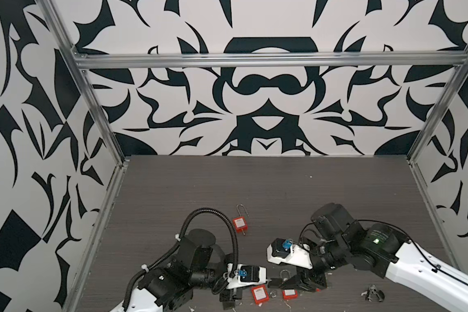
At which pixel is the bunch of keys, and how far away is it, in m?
(372, 291), 0.885 m
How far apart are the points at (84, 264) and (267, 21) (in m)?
0.941
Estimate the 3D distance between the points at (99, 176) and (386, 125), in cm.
109.8
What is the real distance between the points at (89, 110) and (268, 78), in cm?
63.0
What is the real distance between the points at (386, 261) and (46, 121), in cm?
91.7
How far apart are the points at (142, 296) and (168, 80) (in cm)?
74.4
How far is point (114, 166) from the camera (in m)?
1.281
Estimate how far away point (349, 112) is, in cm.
114.9
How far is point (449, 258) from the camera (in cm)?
100.5
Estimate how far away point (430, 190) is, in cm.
119.1
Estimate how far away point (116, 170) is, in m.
1.277
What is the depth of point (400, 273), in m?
0.503
